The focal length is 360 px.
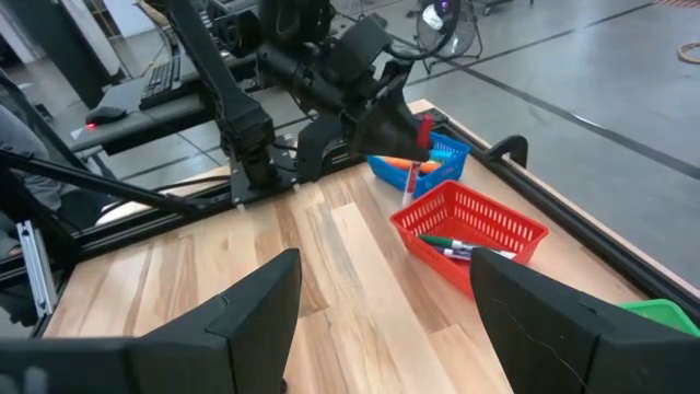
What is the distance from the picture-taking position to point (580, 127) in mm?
2141

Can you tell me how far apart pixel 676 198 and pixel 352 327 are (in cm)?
186.5

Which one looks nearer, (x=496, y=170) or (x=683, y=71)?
(x=496, y=170)

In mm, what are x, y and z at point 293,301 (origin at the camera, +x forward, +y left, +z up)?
(94, 15, -27)

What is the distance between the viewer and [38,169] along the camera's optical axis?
521 millimetres

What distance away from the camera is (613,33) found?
3106 millimetres

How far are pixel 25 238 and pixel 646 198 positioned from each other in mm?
2141

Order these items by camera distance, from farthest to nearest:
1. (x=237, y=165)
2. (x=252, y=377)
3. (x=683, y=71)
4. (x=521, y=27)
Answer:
(x=521, y=27)
(x=683, y=71)
(x=237, y=165)
(x=252, y=377)

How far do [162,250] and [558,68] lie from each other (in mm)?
3178

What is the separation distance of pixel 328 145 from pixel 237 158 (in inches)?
13.66

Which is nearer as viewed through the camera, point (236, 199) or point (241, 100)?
point (241, 100)

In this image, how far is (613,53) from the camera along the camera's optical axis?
110.86 inches

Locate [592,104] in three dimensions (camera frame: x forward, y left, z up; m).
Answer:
(2.308, -1.588, 0.620)

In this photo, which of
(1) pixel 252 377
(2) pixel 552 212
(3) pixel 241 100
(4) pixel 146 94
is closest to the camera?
(1) pixel 252 377

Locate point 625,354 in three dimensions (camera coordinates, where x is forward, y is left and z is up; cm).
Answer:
(5.3, -4.1, -2.3)

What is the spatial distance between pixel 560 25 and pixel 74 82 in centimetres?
518.5

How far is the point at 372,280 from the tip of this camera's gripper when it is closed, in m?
0.36

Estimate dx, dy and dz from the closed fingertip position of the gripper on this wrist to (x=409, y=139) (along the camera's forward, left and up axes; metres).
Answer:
(0.243, -0.048, 0.077)

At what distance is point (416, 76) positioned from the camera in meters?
3.29

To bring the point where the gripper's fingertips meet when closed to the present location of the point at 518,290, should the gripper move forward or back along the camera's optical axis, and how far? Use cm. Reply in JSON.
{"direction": "back", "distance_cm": 3.0}

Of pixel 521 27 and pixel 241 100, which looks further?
pixel 521 27

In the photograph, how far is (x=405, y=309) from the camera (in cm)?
41.7

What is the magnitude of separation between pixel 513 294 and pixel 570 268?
1.319ft

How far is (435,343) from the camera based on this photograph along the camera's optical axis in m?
0.38

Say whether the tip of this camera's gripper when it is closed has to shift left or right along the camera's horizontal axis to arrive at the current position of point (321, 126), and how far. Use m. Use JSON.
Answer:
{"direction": "left", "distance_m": 0.037}

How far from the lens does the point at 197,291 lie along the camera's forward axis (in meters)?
0.51

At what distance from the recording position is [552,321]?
6.8 centimetres
